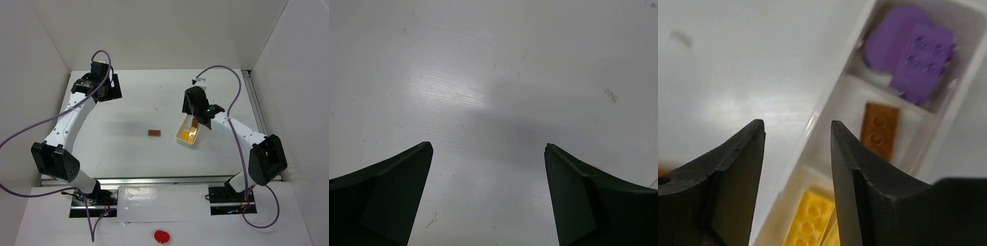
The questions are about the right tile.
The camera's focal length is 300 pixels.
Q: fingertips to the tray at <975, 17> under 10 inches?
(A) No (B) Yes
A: B
